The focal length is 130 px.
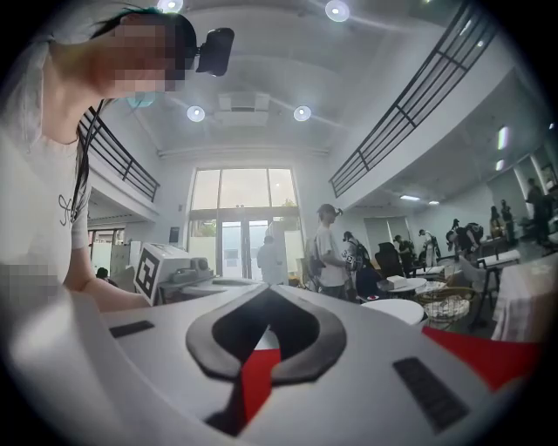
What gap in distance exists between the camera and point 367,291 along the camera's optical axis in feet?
5.048

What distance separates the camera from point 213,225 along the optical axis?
370.1cm

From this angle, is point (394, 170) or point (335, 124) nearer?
point (394, 170)

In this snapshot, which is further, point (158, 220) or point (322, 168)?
point (322, 168)

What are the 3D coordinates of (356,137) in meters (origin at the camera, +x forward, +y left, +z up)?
(2.899, -2.195, 2.318)

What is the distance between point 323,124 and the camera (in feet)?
12.231

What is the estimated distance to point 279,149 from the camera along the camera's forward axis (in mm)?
4156

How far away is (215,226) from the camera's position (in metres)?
3.697

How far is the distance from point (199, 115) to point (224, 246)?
372.3 centimetres

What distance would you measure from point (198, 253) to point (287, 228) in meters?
2.709

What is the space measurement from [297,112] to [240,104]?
1558mm

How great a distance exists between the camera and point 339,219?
4060 mm

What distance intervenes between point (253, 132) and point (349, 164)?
3.229 m

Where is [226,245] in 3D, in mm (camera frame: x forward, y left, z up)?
(3632, 1409, -660)

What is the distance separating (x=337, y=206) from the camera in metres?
3.952

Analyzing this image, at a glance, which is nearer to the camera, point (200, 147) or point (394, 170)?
point (394, 170)

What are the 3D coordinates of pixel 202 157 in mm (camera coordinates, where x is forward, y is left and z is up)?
(3997, 2530, 2270)

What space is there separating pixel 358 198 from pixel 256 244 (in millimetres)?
3049

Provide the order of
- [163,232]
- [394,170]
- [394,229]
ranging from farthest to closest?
[394,229]
[163,232]
[394,170]

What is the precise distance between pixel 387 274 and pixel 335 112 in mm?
4636

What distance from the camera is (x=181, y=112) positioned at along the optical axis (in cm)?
270.7

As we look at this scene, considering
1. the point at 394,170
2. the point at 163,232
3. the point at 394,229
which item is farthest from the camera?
the point at 394,229

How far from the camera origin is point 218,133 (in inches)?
146.55
